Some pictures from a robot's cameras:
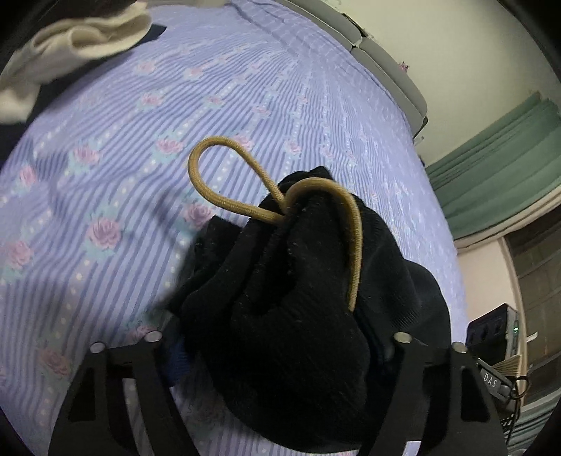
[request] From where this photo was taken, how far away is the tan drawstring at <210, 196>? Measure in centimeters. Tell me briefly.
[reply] About 9.2 cm from the camera.
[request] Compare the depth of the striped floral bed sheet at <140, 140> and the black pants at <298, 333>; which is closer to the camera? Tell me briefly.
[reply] The black pants, by the look of it.
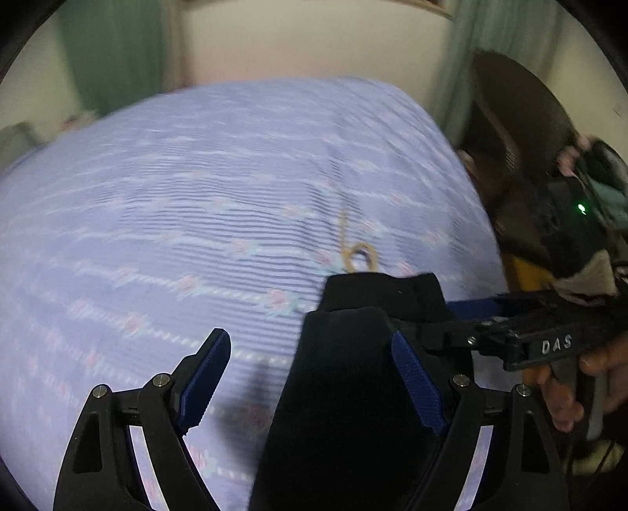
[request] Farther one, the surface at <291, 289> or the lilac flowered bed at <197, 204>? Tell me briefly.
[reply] The lilac flowered bed at <197, 204>, I'd say.
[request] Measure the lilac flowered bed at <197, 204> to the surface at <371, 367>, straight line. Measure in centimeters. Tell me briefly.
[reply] The distance is about 26.0 cm.
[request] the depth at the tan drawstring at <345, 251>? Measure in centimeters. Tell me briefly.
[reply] It's roughly 24.2 cm from the lens.
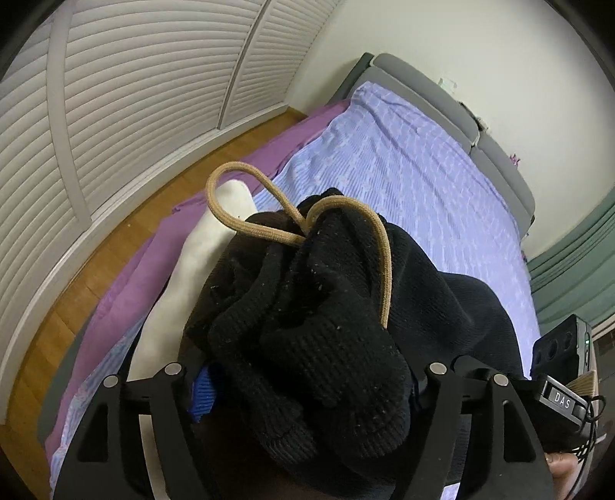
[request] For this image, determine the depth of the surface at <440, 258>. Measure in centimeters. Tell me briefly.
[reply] Approximately 48.9 cm.
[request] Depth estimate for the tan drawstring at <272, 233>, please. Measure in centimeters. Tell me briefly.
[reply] Maybe 9.5 cm.
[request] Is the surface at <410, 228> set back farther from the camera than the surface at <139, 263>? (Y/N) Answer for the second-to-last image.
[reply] Y
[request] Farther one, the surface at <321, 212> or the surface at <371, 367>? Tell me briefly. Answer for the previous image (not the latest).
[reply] Probably the surface at <321, 212>.
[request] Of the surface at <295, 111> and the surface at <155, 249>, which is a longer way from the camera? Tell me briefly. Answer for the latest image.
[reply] The surface at <295, 111>, it's more distant.
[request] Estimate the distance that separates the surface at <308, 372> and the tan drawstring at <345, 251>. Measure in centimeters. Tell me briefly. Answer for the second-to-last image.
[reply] Close to 13.5 cm.
